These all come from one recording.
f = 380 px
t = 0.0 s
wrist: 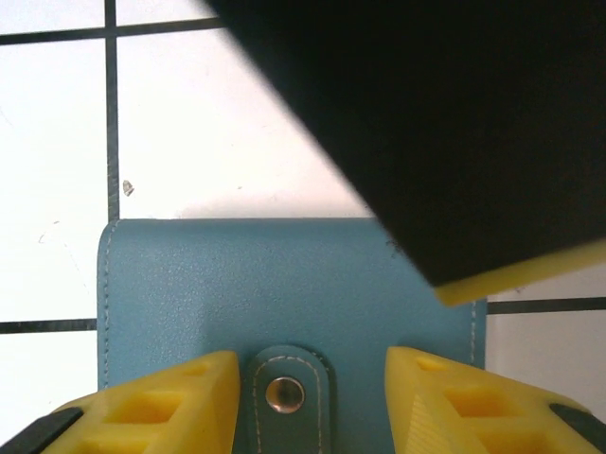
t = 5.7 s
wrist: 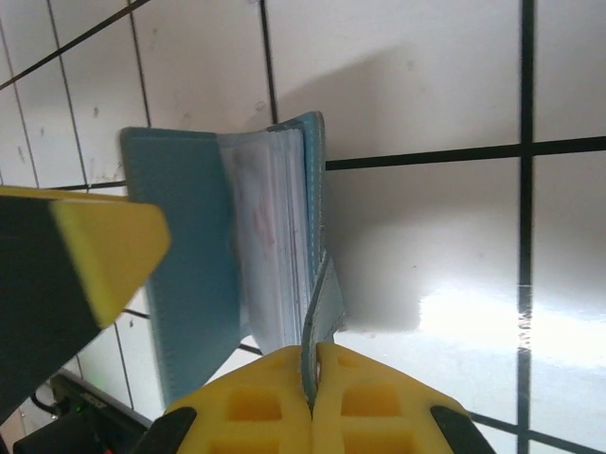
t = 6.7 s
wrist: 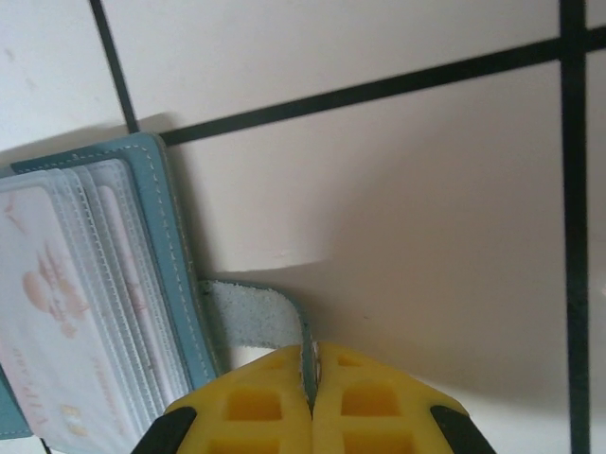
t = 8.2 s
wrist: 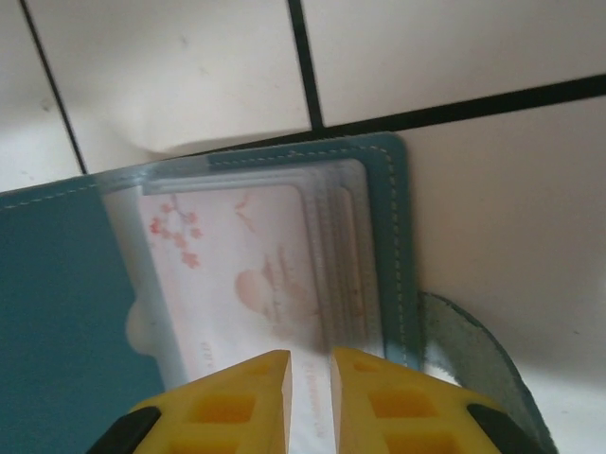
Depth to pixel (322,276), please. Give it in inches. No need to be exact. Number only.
4
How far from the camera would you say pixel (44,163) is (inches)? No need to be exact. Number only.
6
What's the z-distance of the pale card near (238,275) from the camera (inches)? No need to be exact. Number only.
4
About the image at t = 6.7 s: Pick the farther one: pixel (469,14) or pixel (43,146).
pixel (43,146)
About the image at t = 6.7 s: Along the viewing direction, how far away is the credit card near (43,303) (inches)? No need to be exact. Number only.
4
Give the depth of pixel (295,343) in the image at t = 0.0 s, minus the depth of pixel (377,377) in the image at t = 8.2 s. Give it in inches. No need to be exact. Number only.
1
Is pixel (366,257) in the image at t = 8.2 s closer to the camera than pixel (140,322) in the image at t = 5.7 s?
yes
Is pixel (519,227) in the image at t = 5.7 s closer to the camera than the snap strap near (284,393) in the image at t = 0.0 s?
no
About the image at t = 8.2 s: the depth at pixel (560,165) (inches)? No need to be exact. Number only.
3
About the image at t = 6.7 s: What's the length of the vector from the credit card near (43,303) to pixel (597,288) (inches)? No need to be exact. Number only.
6
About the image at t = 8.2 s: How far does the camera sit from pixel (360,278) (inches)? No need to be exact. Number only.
4
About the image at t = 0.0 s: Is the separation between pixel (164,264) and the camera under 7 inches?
yes
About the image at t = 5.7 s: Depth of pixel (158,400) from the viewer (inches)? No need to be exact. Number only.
12
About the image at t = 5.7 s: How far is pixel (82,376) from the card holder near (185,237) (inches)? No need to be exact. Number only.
14
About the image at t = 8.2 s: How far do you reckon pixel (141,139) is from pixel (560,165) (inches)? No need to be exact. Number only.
5
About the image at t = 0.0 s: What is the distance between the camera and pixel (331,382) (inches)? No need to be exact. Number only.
4
